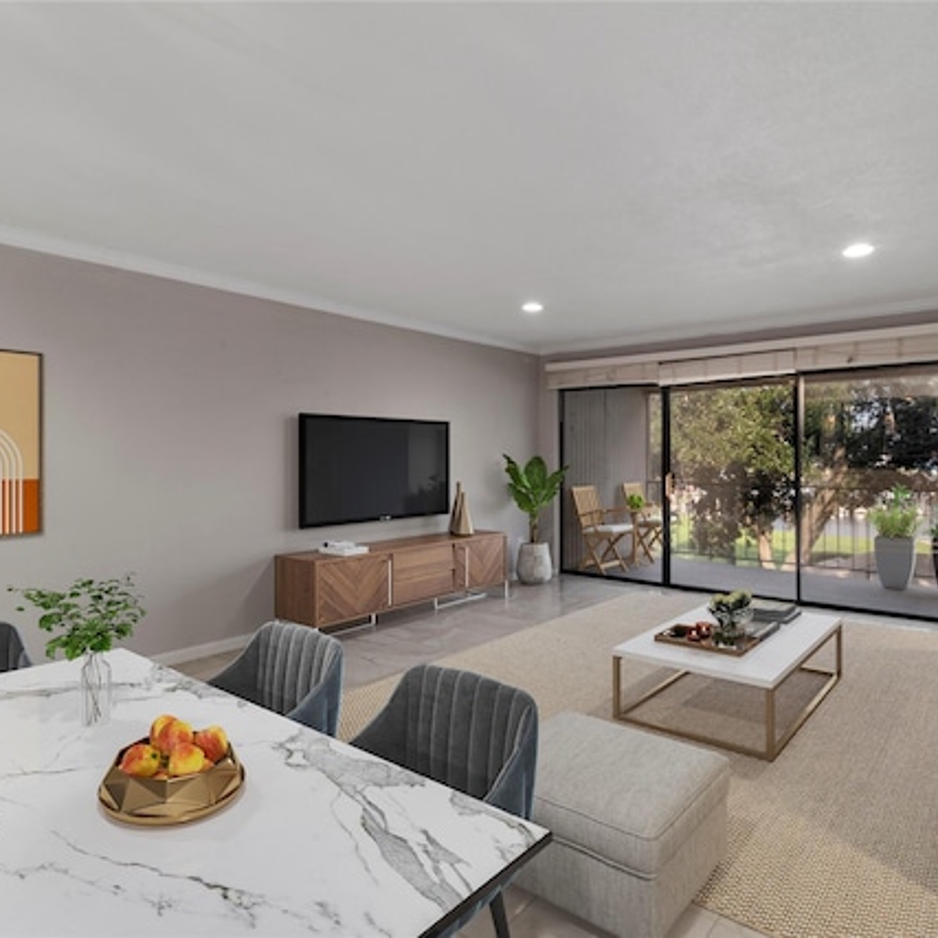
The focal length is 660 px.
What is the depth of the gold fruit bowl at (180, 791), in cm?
119.9
